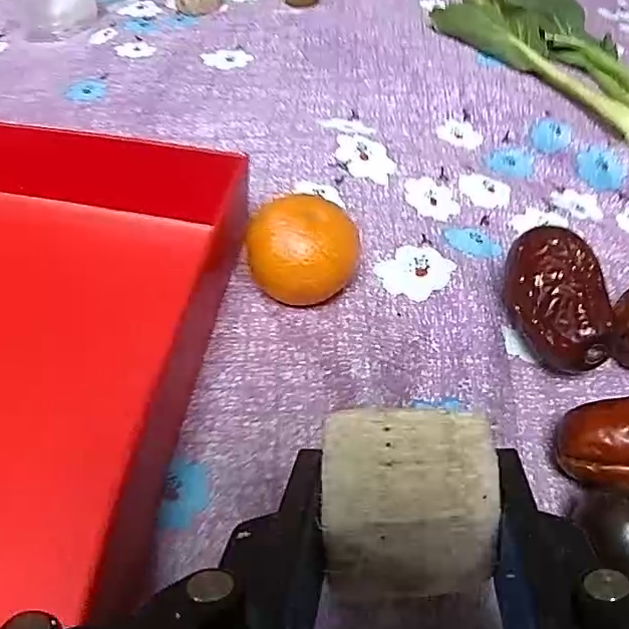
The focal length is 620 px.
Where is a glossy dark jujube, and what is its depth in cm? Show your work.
Position in the image: (558, 297)
Edges: (509, 314), (605, 286)
Size in the image = sqrt((605 - 509)^2 + (314 - 286)^2) = 100 px
Real size: about 3.1 cm
Depth = focal length * real size / size in the image = 620 * 3.1 / 100 = 19.2 cm
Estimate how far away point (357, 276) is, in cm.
20.6
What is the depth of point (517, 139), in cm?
27.8
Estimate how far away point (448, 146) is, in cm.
26.5
